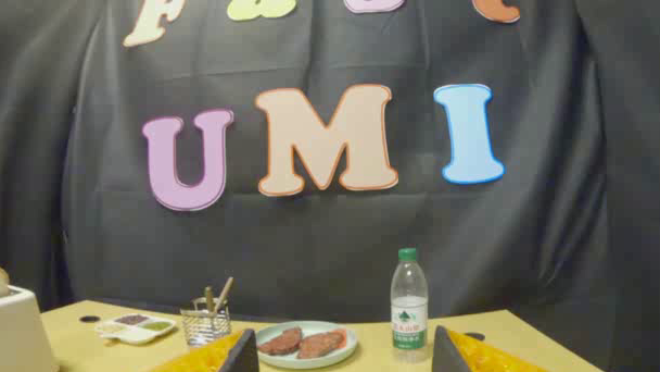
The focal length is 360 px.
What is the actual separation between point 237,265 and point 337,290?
11.33 inches

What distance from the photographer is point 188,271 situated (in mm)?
958

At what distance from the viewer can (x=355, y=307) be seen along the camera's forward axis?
0.900 m

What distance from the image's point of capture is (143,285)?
3.136 ft

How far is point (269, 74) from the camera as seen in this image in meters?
0.990

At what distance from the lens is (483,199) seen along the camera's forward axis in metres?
0.870

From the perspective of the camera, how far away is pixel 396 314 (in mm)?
557

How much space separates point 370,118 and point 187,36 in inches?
27.97

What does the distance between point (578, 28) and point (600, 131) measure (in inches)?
15.85

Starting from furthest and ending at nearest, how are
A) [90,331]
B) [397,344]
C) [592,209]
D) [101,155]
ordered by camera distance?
[101,155] > [592,209] > [90,331] > [397,344]

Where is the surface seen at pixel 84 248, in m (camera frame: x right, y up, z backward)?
(-0.809, -0.222, -0.946)

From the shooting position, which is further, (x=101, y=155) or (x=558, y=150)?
(x=101, y=155)

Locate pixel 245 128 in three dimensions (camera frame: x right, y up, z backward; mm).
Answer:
(-239, 185, -978)

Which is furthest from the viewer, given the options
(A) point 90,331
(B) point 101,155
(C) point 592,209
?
(B) point 101,155

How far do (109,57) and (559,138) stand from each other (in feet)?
4.953

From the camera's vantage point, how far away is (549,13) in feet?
2.877

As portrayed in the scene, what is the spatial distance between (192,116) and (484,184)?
2.842 ft

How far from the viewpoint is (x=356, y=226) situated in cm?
92.0

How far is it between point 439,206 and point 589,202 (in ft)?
1.457

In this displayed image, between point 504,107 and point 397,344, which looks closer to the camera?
point 397,344

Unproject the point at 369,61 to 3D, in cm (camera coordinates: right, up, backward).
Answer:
(10.9, 41.1, -96.4)

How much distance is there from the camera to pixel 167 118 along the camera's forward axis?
101.5 cm

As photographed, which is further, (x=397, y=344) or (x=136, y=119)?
(x=136, y=119)
